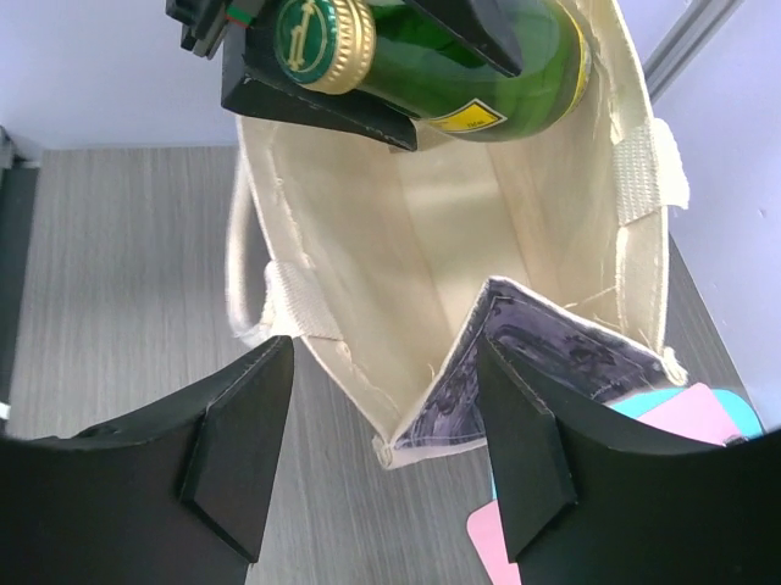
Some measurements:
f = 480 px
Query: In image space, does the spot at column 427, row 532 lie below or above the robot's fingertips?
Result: below
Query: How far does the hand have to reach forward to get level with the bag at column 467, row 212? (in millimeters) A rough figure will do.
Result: 294 millimeters
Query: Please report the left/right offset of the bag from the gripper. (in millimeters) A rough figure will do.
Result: 79 millimeters right
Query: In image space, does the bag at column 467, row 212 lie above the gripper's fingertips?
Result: yes
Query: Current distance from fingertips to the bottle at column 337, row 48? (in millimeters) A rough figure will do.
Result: 88 millimeters
